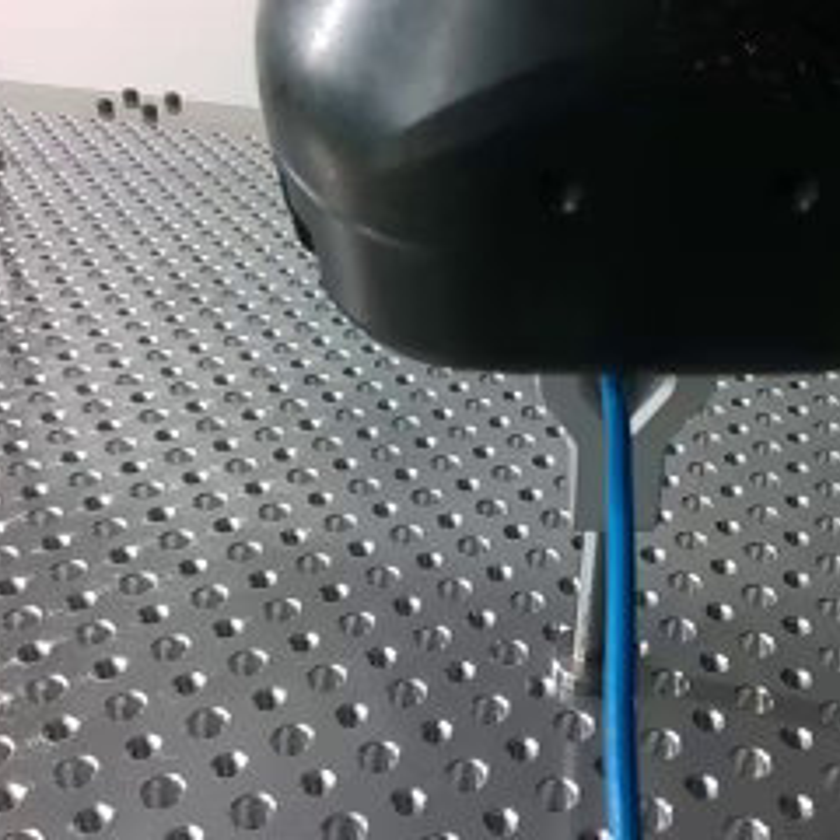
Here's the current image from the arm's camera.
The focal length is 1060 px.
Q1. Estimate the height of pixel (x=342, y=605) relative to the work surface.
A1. Its height is 0 millimetres.

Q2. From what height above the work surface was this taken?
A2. The camera is at 180 millimetres.

